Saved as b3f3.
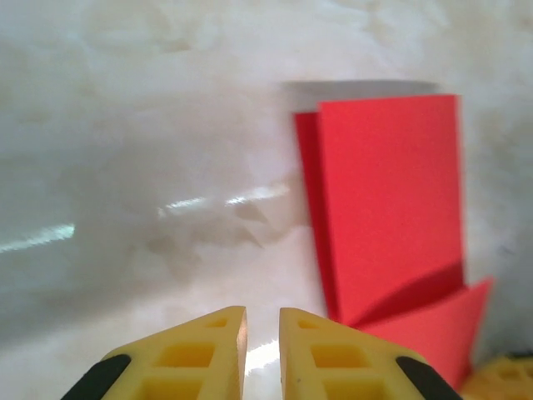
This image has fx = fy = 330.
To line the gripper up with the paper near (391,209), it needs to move 2.5 inches right.
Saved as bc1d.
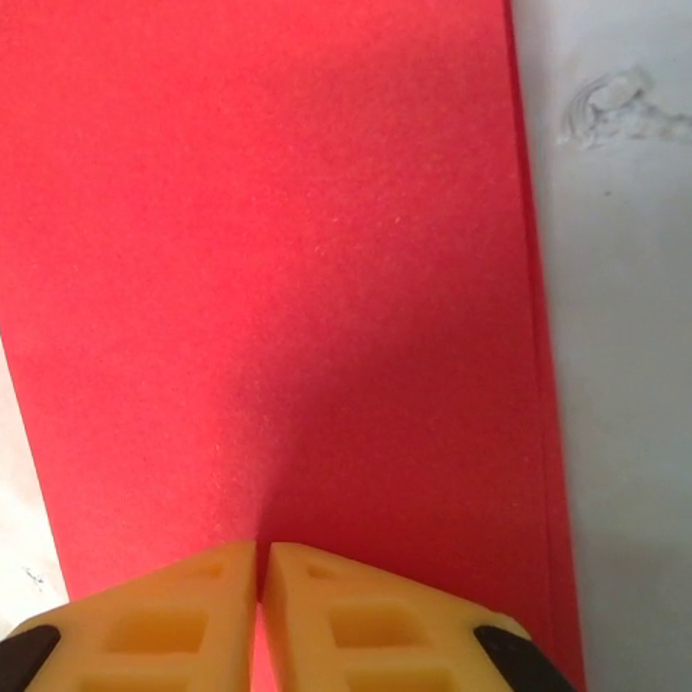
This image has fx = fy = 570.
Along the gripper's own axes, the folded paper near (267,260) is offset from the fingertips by 0.0 inches left, 2.0 inches up and 0.3 inches forward.
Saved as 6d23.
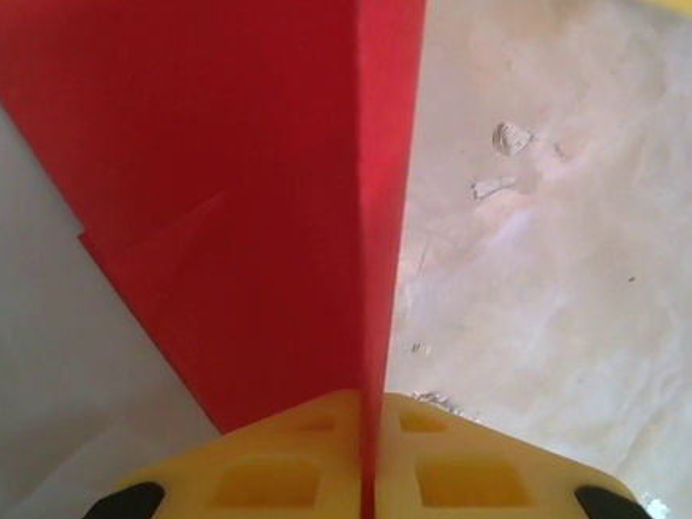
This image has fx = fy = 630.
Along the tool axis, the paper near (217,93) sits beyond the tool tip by 0.7 inches.
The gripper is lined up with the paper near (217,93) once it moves 0.9 inches left and 1.8 inches up.
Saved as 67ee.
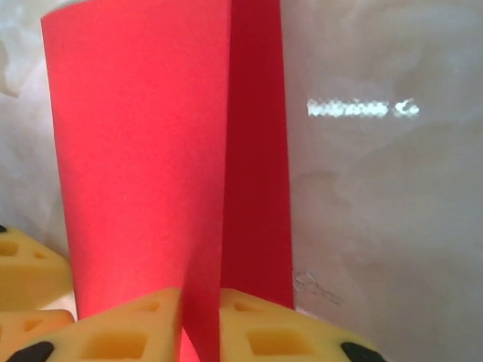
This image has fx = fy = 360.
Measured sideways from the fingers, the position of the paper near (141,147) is 0.7 inches left.
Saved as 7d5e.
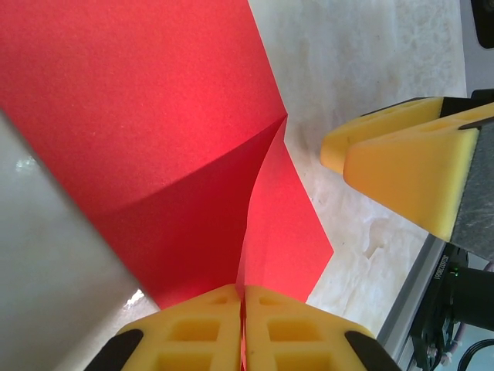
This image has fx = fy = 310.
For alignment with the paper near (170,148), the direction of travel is left.
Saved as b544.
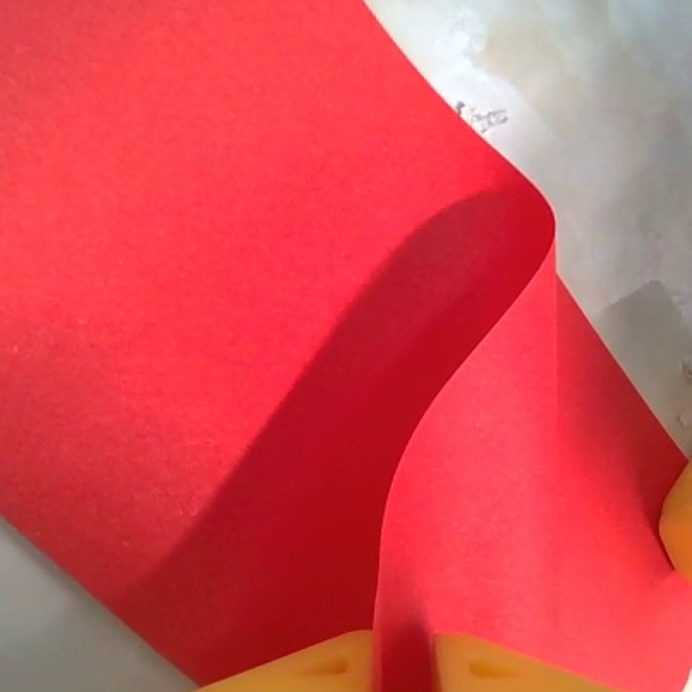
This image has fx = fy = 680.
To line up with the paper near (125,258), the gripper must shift left.
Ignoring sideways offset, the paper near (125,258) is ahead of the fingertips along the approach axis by 0.9 inches.
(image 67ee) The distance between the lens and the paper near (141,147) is 4.4 inches.
